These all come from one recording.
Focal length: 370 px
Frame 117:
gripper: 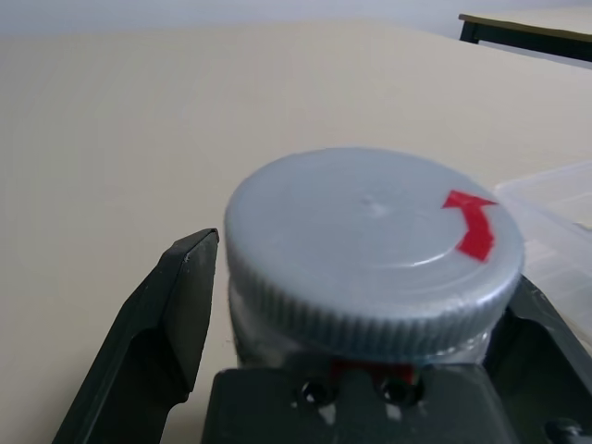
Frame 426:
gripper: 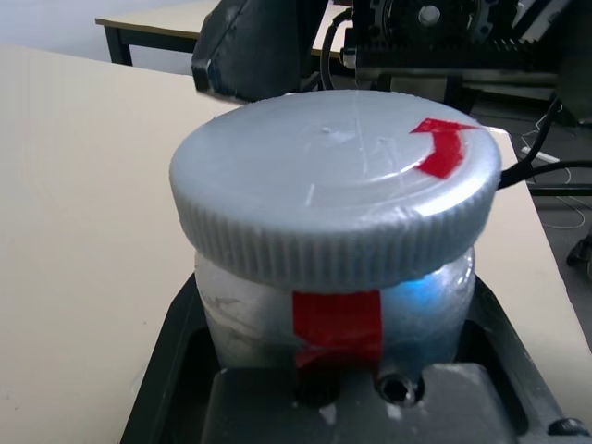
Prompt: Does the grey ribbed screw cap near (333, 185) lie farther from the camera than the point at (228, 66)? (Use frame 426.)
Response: no

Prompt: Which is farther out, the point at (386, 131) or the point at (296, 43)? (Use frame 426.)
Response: The farther one is the point at (296, 43).

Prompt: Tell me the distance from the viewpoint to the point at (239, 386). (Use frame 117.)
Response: Roughly 5.9 cm.

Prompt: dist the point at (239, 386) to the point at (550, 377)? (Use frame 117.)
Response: Roughly 6.0 cm.

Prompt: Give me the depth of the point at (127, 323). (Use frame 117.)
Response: Maybe 7.7 cm.

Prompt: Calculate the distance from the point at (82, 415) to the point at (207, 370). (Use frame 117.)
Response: Somewhere around 9.9 cm.

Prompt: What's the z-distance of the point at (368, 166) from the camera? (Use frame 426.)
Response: Around 6.3 cm.

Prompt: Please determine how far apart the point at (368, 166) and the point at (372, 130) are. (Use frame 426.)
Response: ~1.4 cm

